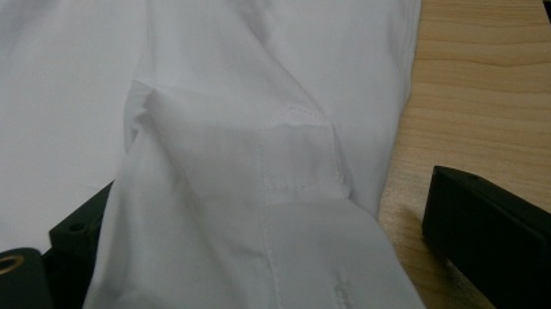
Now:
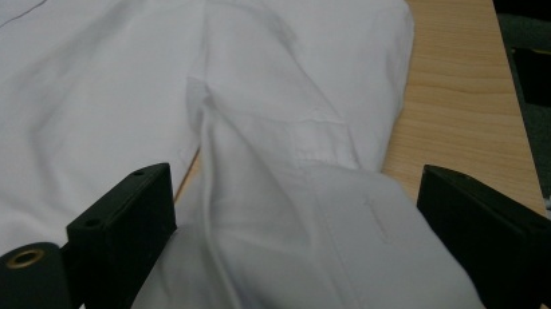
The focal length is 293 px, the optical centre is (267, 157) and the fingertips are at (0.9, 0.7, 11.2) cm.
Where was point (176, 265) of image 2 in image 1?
out of view
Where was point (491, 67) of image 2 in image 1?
[527, 28]
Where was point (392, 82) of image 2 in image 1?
[395, 57]
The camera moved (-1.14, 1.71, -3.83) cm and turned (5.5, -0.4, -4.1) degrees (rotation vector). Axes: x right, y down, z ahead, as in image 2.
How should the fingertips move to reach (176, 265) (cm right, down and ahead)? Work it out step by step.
In image 1: out of view, so can't triangulate
Depth ~ 9.9 cm
Right of the camera = (x - centre x) * depth / focal length = (176 - 267) * 9.9 / 293 = -3.1 cm
Down from the camera = (y - centre y) * depth / focal length = (265 - 157) * 9.9 / 293 = 3.6 cm
From the fingertips = (right, down, depth) - fingertips = (-3.1, 3.6, 9.9) - (0.9, 0.7, 11.2) = (-4.0, 2.9, -1.3) cm
Between the fingers? no
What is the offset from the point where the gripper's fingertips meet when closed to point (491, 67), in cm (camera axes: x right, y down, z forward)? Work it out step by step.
In image 1: (527, 28)
Lens distortion: small
Without the rotation = (527, 28) rotated by (-5.5, 0.4, 4.1) degrees = (529, 78)
Shift in x = 529 - 491 = 38 px
Pixels from centre = 529 - 267 = 262 px
Depth = (focal length * move right - pixels from centre * move ahead) / shift = (293 * (-1.14) - 262 * (-3.83)) / 38 = (-334.02 - (-1003.46)) / 38 = 669.44 / 38 = 17.6 cm
Right of the camera ~ 13.6 cm
Down from the camera ~ -5.5 cm
From the fingertips = (right, down, depth) - fingertips = (13.6, -5.5, 17.6) - (0.9, 0.7, 11.2) = (12.7, -6.2, 6.4) cm
Between the fingers? no
